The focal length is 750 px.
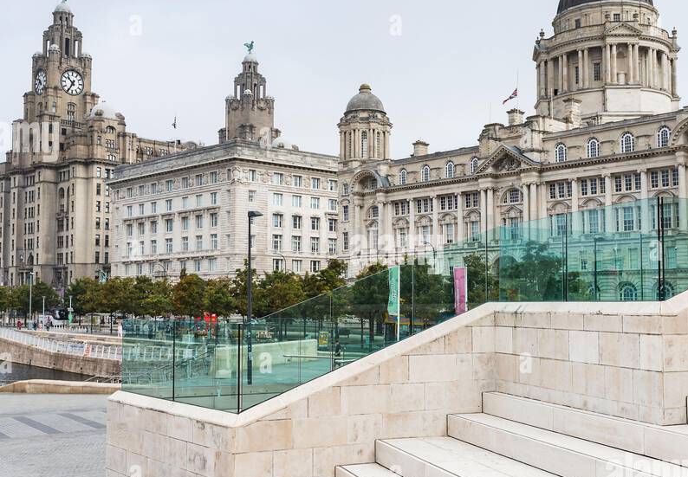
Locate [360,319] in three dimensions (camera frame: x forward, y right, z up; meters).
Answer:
(12.76, 0.28, -1.38)

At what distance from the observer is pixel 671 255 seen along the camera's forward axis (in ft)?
35.7

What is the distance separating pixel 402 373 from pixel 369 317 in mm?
1228

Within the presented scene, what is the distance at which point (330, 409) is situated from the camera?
1144 cm

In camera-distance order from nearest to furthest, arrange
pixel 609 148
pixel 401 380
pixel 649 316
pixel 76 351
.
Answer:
1. pixel 649 316
2. pixel 401 380
3. pixel 76 351
4. pixel 609 148

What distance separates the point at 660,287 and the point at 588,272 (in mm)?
1448

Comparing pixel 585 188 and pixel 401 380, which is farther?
pixel 585 188

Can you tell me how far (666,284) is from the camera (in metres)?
10.6

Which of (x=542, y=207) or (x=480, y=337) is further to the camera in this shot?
(x=542, y=207)

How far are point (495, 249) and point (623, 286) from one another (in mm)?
2914

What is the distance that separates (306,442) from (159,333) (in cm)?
379

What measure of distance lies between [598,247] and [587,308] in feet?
4.55

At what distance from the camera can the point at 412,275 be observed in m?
13.6

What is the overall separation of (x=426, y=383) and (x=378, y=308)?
1.59 meters

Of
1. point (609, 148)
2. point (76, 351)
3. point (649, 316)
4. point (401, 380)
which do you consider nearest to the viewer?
point (649, 316)

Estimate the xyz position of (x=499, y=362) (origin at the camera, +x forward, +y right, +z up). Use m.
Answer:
(12.88, 2.72, -2.17)

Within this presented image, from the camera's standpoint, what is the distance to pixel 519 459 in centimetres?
1013

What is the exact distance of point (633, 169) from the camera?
71.8 metres

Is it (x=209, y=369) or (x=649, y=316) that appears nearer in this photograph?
(x=649, y=316)

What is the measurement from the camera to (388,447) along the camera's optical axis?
1122 cm

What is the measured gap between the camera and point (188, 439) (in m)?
11.6

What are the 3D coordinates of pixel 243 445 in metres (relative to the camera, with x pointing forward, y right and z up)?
(10.70, -1.43, -2.97)

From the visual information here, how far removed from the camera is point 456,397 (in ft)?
40.8
